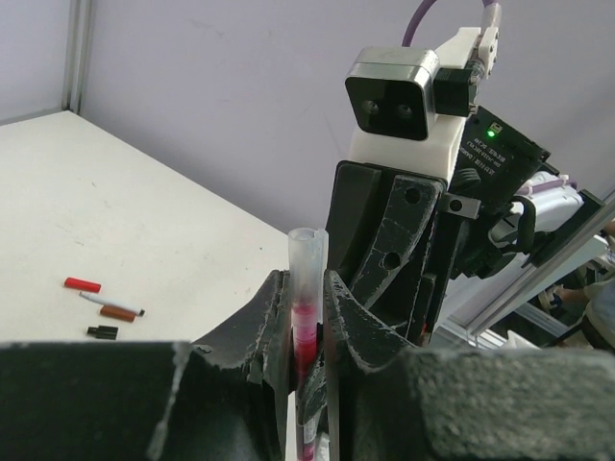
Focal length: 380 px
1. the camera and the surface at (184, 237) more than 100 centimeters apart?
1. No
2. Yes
1
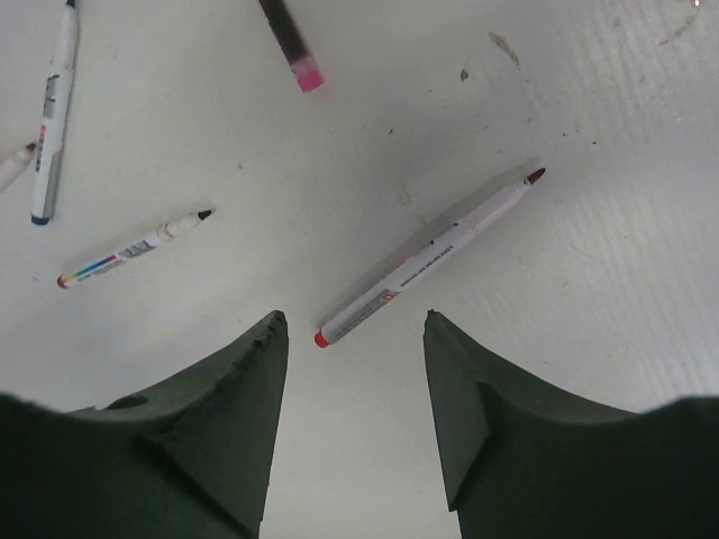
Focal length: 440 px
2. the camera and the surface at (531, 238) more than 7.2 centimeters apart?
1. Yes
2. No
1
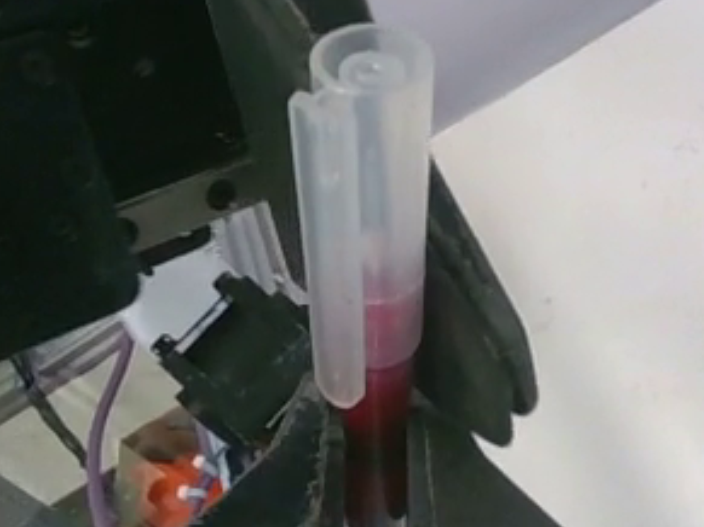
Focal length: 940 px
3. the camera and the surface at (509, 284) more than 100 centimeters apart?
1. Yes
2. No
2
